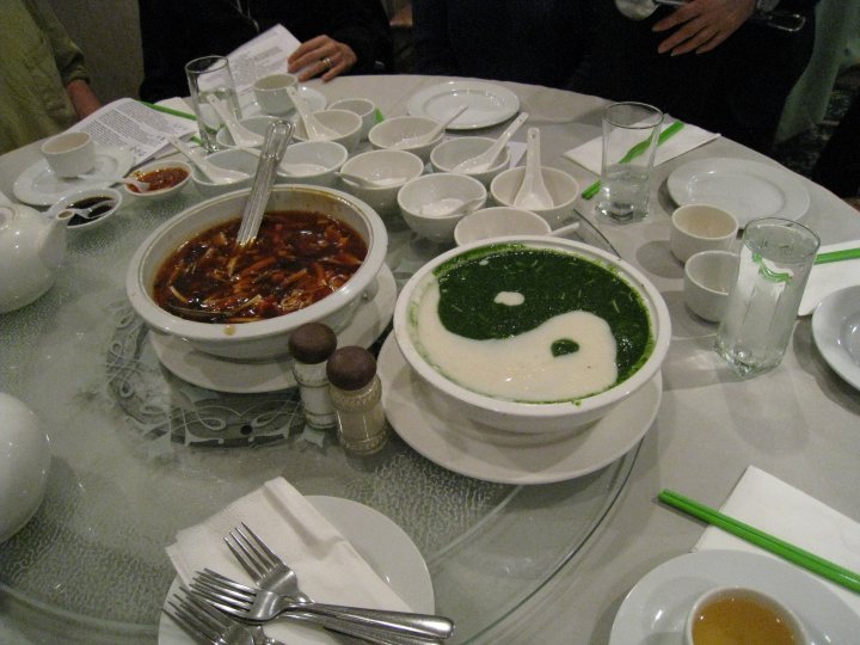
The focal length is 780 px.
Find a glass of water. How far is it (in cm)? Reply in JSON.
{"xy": [766, 294], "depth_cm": 71.7}
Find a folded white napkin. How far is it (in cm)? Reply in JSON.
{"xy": [292, 545], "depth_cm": 58.5}
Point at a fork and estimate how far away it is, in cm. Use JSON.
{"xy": [311, 612], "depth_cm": 53.9}
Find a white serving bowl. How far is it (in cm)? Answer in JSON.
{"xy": [518, 409], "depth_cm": 59.3}
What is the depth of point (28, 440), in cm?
64.4
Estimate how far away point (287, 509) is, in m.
0.599
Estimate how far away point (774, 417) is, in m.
0.708
